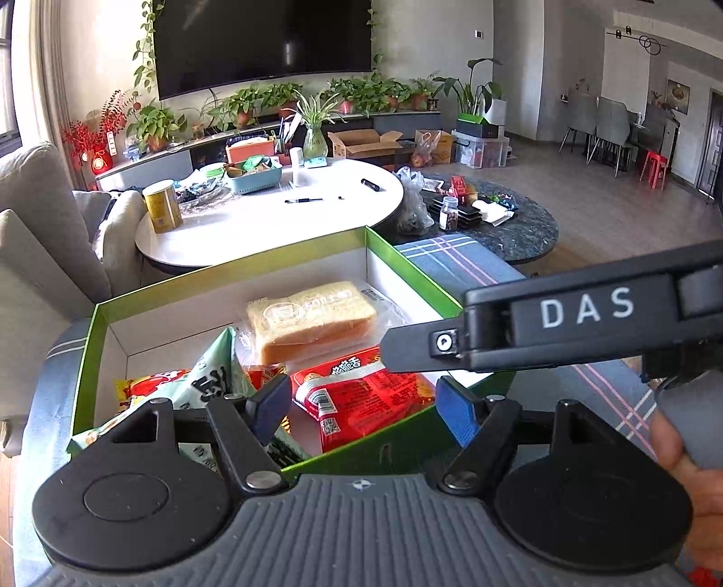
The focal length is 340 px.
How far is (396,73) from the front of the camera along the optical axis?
7.517 ft

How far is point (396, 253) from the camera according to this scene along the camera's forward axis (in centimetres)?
28.3

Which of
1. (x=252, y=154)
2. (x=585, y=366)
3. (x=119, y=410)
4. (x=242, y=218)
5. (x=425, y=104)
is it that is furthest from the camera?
(x=425, y=104)

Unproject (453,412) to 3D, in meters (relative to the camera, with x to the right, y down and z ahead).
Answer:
(0.032, 0.038, 0.111)

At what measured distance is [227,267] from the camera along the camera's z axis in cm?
27.8

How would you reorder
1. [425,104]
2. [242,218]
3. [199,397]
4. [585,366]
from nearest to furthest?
[199,397] → [585,366] → [242,218] → [425,104]

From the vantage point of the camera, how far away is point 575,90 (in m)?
2.882

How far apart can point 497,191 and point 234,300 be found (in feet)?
3.540

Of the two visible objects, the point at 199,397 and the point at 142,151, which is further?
the point at 142,151

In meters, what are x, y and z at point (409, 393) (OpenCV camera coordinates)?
(0.030, 0.057, 0.206)

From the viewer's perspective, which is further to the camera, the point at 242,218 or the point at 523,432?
the point at 242,218

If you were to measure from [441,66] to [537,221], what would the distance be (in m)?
2.367

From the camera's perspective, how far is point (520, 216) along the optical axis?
933 mm

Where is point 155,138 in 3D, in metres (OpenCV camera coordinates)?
(-1.287, -1.028, 1.654)

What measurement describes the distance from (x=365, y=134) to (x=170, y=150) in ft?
4.389

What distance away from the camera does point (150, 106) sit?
1563 millimetres

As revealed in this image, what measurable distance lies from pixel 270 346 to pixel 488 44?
3686 millimetres

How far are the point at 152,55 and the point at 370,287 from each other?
233.3 centimetres

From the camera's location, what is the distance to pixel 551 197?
2091mm

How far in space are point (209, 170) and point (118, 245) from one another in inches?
19.72

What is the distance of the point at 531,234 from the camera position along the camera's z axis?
2.770 ft

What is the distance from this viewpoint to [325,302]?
11.45 inches

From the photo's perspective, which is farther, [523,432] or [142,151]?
[142,151]
